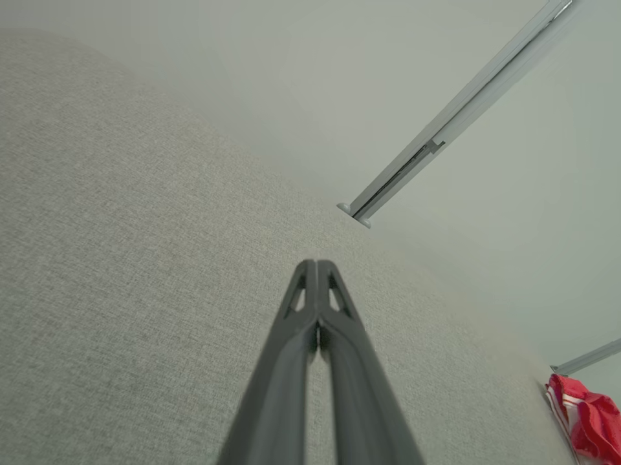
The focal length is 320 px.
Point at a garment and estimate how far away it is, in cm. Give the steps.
Location: (592, 420)
Edge pixels: (564, 434), (618, 408)
Size in the image = √((618 − 564)² + (434 − 408)²) = 60 px
Real size ≈ 8.9 cm
Distance from the camera = focal length × real size / size in the image = 320 × 8.9 / 60 = 47.5 cm
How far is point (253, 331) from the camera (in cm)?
23.1
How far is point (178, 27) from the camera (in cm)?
60.5
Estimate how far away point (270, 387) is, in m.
0.061
